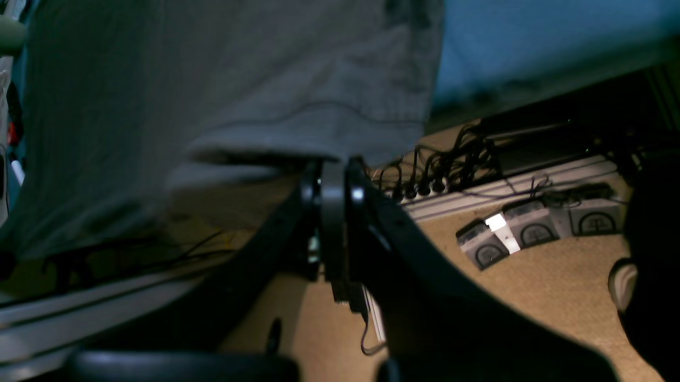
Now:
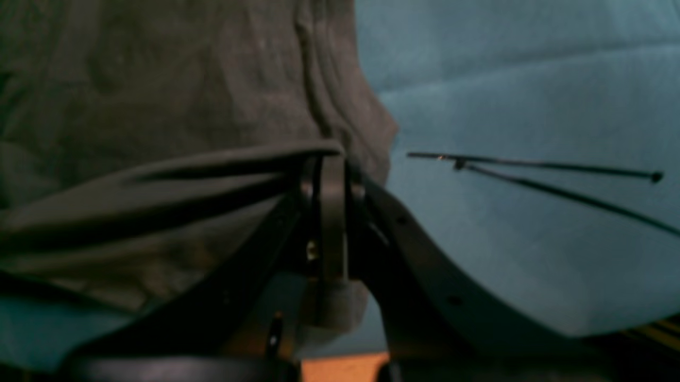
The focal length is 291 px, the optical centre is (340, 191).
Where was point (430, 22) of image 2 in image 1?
out of view
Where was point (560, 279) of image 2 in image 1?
out of view
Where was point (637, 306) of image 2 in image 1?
out of view
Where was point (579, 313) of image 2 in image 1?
out of view
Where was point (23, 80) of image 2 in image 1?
out of view
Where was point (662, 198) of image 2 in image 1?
out of view
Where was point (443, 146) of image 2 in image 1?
out of view
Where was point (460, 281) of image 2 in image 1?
on the gripper
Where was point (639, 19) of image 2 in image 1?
out of view
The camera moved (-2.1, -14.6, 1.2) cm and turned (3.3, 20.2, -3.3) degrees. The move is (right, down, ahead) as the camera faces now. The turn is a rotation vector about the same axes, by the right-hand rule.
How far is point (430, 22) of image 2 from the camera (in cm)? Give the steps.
Match in image 1: out of view, so can't triangulate
Estimated depth: about 19.1 cm
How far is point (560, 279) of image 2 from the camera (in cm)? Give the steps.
Match in image 1: out of view, so can't triangulate
Estimated depth: about 17.8 cm
